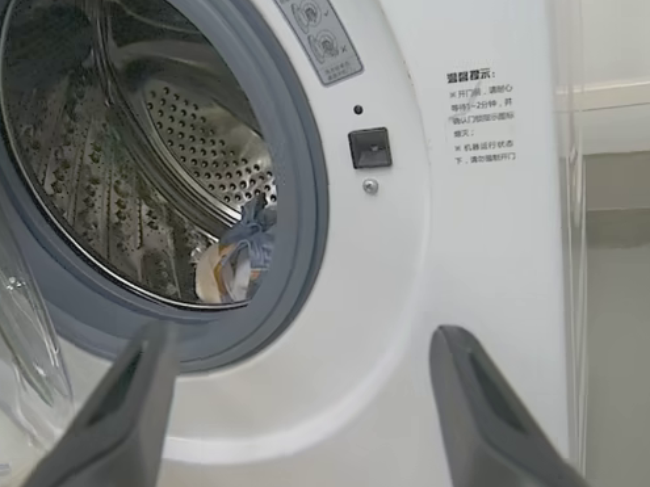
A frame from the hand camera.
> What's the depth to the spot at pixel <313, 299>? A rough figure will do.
42 centimeters.
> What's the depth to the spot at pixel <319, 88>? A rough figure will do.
35 centimeters.
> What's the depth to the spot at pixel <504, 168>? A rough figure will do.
32 centimeters.
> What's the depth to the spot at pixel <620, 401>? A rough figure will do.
76 centimeters.
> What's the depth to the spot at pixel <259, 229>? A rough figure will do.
57 centimeters.
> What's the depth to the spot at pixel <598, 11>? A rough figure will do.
102 centimeters.
